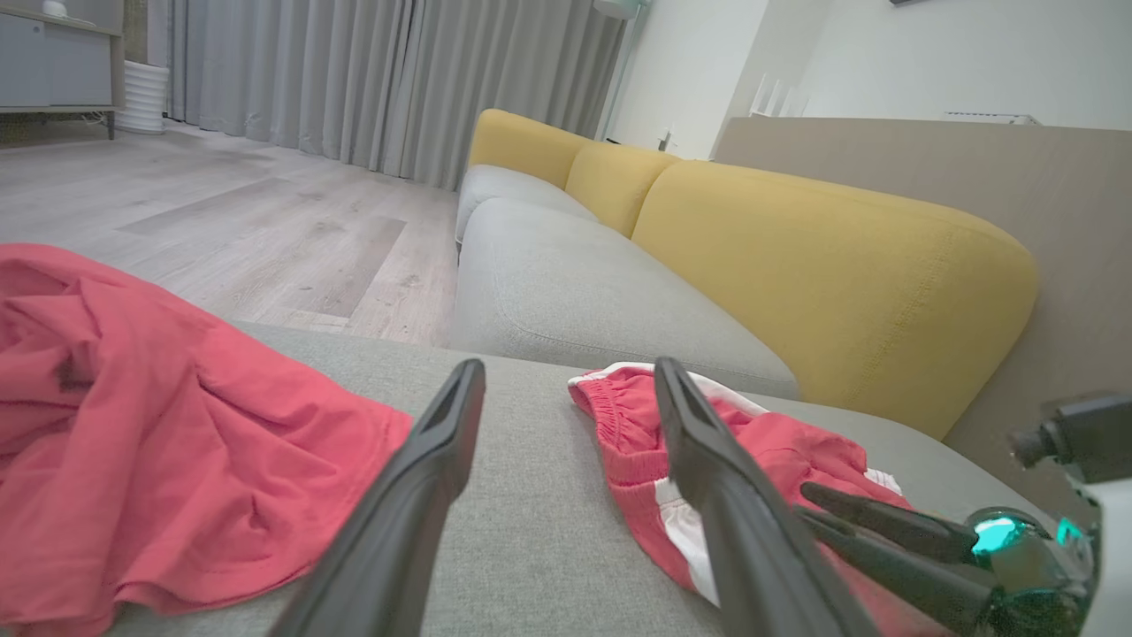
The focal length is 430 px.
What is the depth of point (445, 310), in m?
1.344
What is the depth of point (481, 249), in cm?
96.8
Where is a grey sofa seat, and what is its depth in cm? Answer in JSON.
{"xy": [571, 302], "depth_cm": 67.5}
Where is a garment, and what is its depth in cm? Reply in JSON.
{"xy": [195, 456], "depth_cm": 18.4}
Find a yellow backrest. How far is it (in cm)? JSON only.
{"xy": [874, 281], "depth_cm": 71.2}
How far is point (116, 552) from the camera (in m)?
0.141
